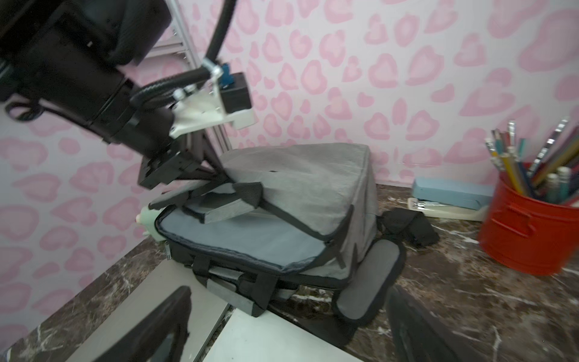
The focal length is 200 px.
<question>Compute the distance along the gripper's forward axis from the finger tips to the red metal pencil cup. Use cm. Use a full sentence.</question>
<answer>In the gripper's forward direction, the gap from the tips to the red metal pencil cup measures 15.4 cm.</answer>
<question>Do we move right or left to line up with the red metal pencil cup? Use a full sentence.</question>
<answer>In the photo, the red metal pencil cup is found to the right of the gripper.</answer>
